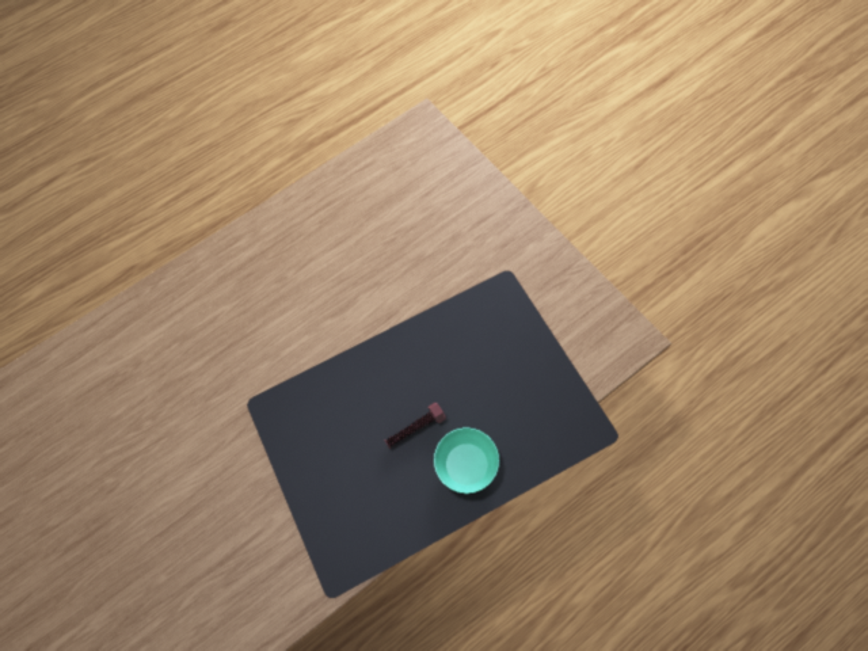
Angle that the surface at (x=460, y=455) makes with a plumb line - 89 degrees
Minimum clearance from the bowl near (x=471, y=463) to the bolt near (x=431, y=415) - 38 mm
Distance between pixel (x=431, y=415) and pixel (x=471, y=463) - 106 mm
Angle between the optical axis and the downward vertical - 23 degrees
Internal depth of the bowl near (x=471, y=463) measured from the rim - 41 mm
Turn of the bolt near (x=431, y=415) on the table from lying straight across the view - 32 degrees
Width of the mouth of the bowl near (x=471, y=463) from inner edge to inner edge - 105 mm
